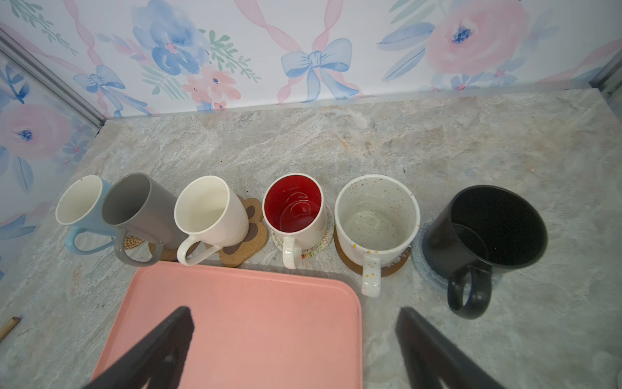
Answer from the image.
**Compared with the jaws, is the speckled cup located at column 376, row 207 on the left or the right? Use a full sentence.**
To center on the speckled cup located at column 376, row 207, the arm must translate right.

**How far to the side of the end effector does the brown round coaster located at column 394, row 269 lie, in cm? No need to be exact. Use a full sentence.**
The horizontal offset in the image from the tool tip to the brown round coaster located at column 394, row 269 is 14 centimeters to the right.

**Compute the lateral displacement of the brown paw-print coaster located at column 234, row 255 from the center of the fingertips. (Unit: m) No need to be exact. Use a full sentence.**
Laterally, the brown paw-print coaster located at column 234, row 255 lies away from the gripper tips by 0.10 meters to the left.

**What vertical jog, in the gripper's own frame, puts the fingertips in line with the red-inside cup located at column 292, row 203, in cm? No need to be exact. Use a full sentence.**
The up/down move of the end effector in its own frame that lines it up with the red-inside cup located at column 292, row 203 is 8 centimeters down.

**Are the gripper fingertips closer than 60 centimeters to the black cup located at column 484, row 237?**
Yes

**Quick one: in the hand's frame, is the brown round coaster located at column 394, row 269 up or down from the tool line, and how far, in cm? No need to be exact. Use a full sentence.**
For the arm to point straight at the brown round coaster located at column 394, row 269, its up/down shift in the gripper frame is 13 centimeters down.

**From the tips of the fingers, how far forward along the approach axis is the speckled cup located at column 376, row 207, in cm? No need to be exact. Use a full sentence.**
Along where the gripper points, the separation between its tips and the speckled cup located at column 376, row 207 is 21 centimeters.

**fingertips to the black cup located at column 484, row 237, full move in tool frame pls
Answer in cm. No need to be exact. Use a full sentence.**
The hand-frame displacement from the fingertips to the black cup located at column 484, row 237 is 24 centimeters to the right, 8 centimeters down and 16 centimeters forward.

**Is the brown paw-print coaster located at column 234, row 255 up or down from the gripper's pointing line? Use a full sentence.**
For pointing at the brown paw-print coaster located at column 234, row 255, the required vertical shift in the gripper's frame is down.

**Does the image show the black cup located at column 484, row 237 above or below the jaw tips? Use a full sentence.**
The black cup located at column 484, row 237 appears above the jaw tips in the image.

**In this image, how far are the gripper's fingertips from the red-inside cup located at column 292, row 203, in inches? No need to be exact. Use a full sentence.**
The straight-line distance between the gripper tips and the red-inside cup located at column 292, row 203 is 10 inches.

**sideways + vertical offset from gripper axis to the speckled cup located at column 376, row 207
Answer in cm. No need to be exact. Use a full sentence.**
In the gripper frame, pointing the fingers straight at the speckled cup located at column 376, row 207 calls for a shift of 12 centimeters to the right and 7 centimeters down.

